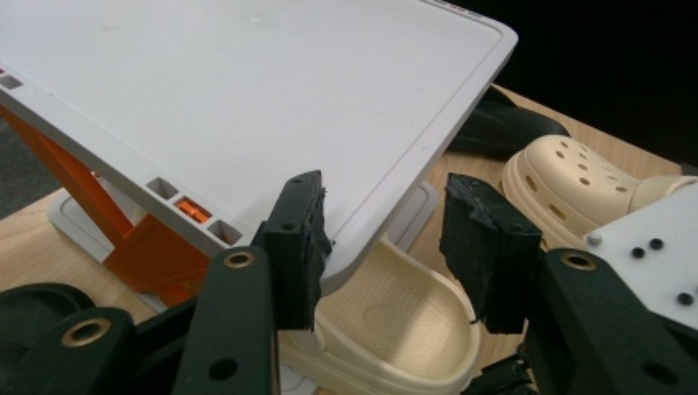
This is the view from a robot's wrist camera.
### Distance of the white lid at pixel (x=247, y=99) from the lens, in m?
0.155 m

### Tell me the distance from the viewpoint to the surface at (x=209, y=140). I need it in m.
0.135 m

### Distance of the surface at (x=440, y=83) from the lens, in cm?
18.5 cm

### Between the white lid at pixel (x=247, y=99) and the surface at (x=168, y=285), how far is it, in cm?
10.1 cm

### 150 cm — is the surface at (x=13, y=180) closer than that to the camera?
Yes

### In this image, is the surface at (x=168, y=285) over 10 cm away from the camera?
Yes

